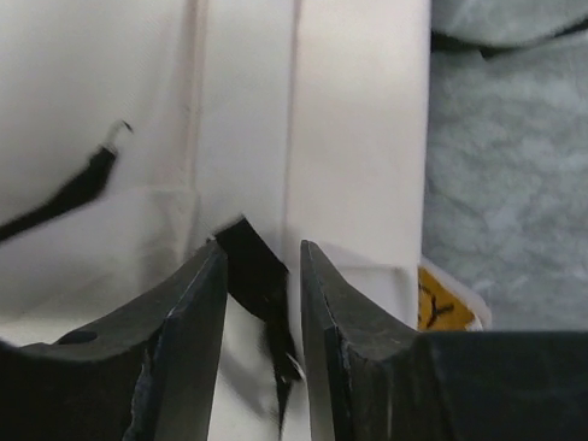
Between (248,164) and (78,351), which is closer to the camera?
(78,351)

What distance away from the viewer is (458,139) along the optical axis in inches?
8.19

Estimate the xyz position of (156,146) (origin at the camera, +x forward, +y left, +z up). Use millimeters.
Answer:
(150, 45, 24)

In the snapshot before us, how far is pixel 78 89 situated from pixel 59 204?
0.038m

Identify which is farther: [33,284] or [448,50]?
[448,50]

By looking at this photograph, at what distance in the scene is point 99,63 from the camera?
6.00 inches

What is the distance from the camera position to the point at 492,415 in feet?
0.103

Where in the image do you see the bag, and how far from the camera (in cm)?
(40, 53), 14.8 cm

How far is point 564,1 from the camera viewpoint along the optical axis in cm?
19.4

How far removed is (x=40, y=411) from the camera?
43 mm

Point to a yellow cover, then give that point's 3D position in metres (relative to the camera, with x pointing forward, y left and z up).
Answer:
(439, 303), at (0.191, -0.057, -0.033)

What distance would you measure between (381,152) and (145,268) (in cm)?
8.5

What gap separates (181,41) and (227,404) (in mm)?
120

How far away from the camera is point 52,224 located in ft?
0.424

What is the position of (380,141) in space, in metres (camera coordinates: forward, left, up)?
(0.161, -0.029, 0.027)

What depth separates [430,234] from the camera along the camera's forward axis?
0.215m

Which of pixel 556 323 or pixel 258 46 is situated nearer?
pixel 258 46

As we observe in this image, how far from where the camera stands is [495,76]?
202 millimetres
